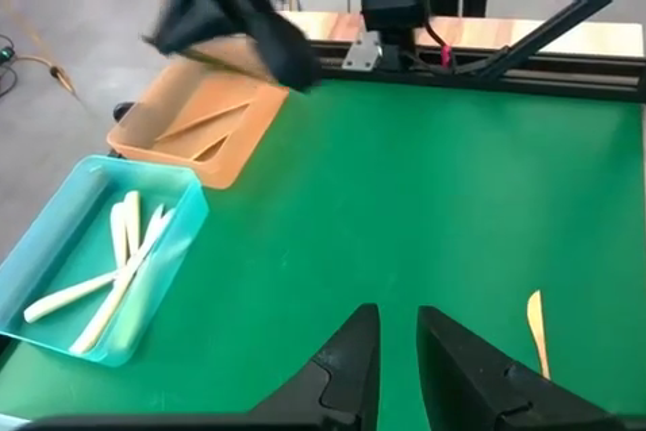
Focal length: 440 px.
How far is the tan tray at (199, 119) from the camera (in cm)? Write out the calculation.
Actual span ~ 19.7 cm
Edges: (139, 100), (258, 141)
Apparent span = sqrt((258 - 139)**2 + (141 - 100)**2) = 126 px
Distance = focal length * actual span / apparent span = 440 * 19.7 / 126 = 68.8 cm
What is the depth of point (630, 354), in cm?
42.5
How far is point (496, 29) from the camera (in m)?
0.717
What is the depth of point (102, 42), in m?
2.454
